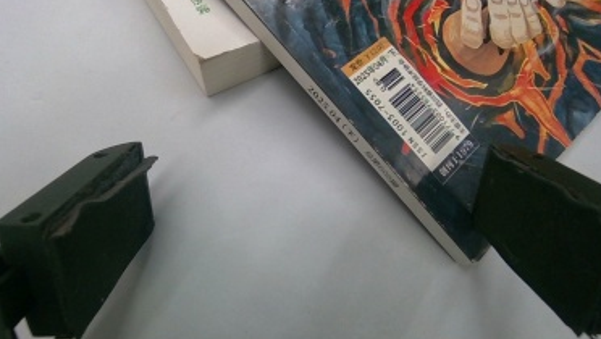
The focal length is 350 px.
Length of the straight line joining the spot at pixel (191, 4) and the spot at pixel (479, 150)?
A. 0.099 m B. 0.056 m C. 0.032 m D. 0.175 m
A.
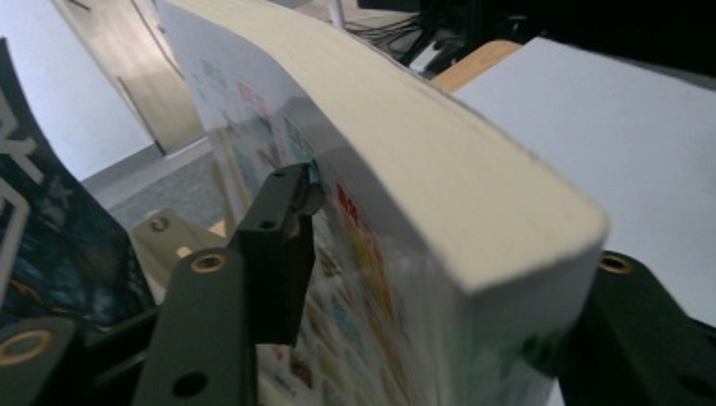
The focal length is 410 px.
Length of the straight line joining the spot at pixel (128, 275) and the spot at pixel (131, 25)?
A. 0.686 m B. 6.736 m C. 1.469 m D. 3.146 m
D.
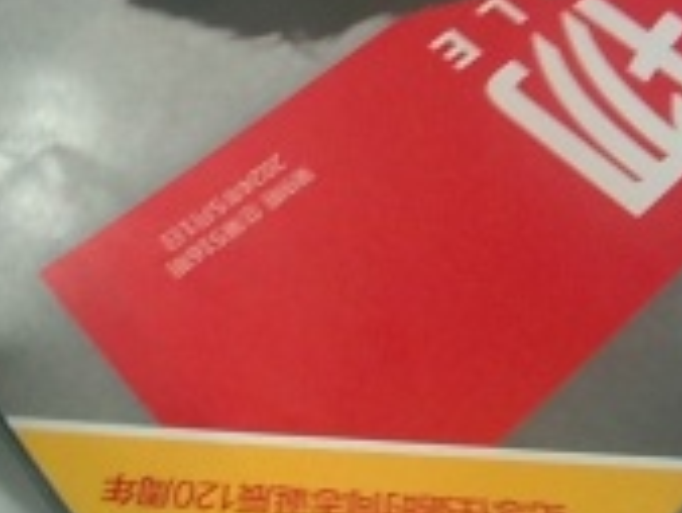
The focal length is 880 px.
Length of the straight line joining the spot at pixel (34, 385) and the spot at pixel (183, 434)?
0.015 m
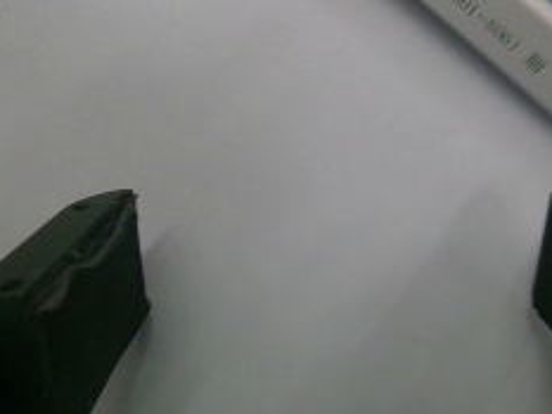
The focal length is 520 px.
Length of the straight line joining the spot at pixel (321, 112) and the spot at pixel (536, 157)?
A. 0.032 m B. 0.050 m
B.
